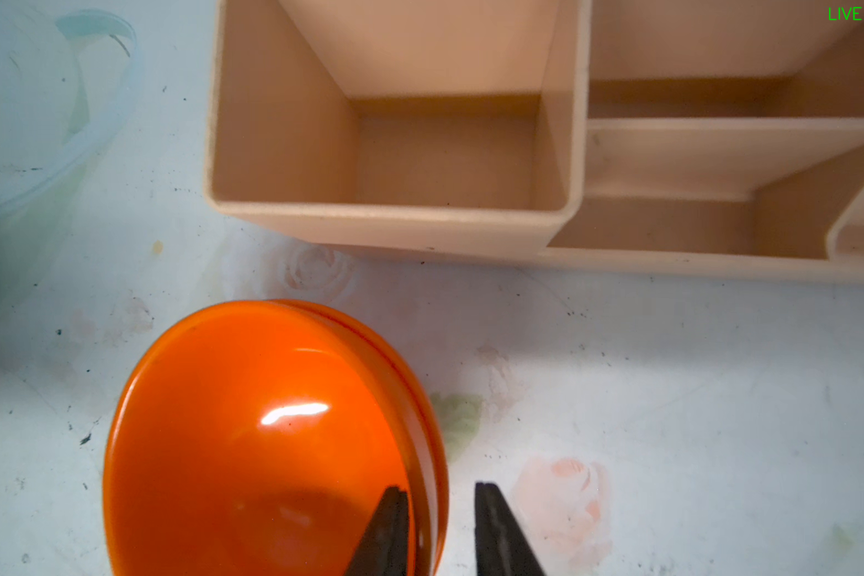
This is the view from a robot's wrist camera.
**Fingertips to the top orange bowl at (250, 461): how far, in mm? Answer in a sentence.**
Distance is 72 mm.

